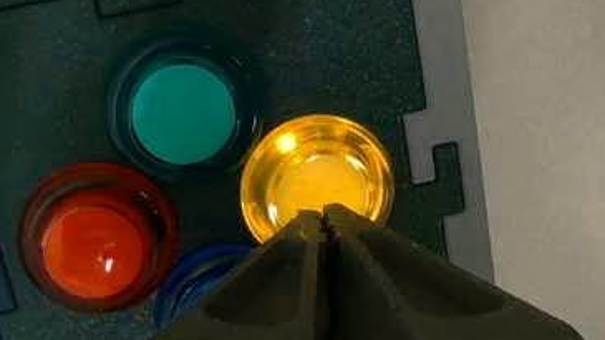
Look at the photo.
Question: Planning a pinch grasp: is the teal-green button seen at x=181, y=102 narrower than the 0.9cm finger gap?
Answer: Nope.

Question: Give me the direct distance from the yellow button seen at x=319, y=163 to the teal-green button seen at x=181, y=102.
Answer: 3.0cm.

